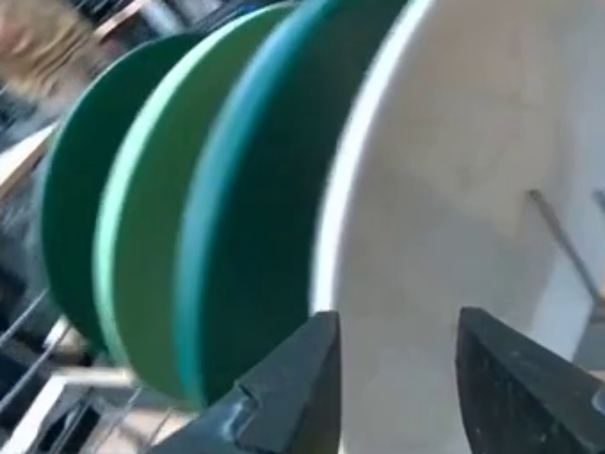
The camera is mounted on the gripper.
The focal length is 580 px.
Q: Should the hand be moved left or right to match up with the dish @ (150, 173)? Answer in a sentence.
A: To grasp the dish @ (150, 173), the jaws have to slide left.
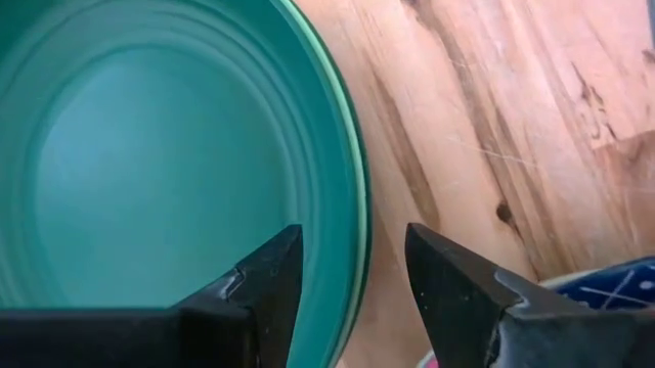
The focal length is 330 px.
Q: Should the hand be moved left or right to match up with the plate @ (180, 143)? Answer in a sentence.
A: To grasp the plate @ (180, 143), the jaws have to slide left.
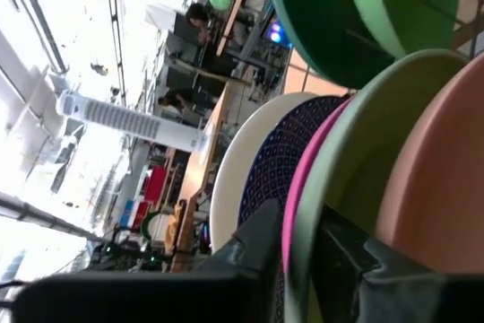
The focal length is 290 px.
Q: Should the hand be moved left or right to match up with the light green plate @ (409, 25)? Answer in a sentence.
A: To grasp the light green plate @ (409, 25), the jaws have to slide right.
